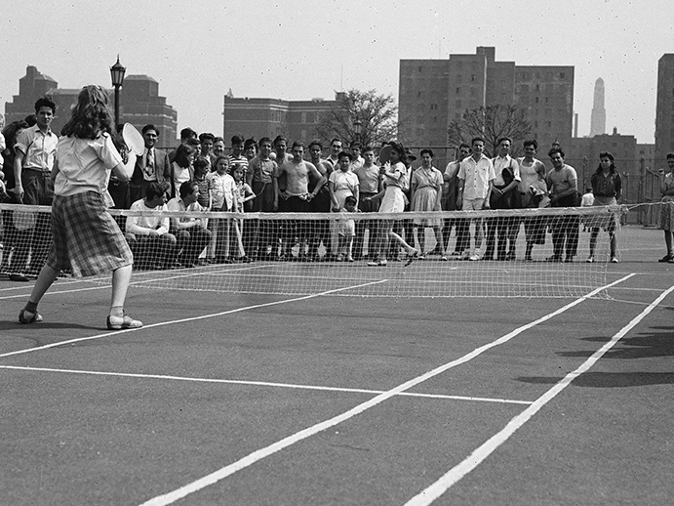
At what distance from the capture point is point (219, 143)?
1940cm

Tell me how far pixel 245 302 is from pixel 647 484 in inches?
297

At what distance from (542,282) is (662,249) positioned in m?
11.3

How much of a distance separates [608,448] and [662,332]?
462 centimetres

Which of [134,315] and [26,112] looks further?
[26,112]

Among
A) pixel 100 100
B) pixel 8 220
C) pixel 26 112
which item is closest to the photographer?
pixel 100 100

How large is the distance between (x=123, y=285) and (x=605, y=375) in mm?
4216

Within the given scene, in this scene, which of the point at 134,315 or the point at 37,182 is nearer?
the point at 134,315

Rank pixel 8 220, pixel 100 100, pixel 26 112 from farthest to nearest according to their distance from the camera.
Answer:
pixel 26 112, pixel 8 220, pixel 100 100

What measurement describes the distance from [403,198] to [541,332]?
32.8 feet

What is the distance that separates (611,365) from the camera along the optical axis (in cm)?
754

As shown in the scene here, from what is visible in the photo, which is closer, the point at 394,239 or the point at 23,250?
the point at 23,250

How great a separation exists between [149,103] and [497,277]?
86.0ft

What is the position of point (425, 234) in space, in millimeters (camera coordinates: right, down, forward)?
(1687, -343, 20531)

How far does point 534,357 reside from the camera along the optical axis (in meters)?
7.92

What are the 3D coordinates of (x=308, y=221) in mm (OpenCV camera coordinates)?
(-492, -551, 18731)

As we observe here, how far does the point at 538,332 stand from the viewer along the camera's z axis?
9331mm

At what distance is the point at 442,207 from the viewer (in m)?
21.0

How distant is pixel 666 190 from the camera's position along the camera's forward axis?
780 inches

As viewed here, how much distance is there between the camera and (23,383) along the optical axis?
6612 mm

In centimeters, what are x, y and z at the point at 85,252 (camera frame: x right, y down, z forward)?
(-214, 0, 913)

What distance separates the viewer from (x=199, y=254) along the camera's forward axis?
16.8m

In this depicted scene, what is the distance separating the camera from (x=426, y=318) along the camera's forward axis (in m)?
10.3
